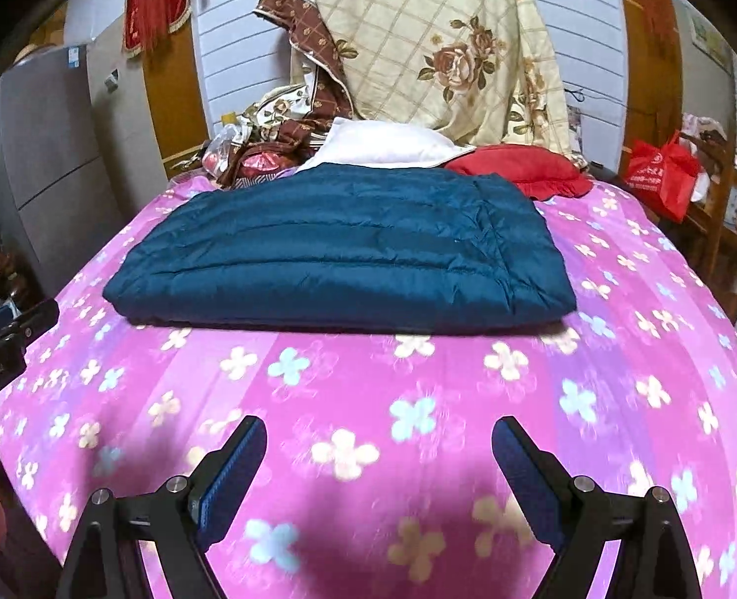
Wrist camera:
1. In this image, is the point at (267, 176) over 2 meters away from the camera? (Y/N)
N
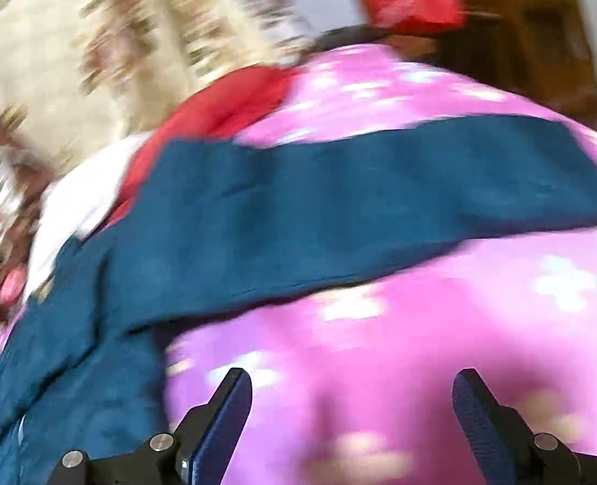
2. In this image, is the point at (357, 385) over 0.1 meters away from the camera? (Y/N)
Y
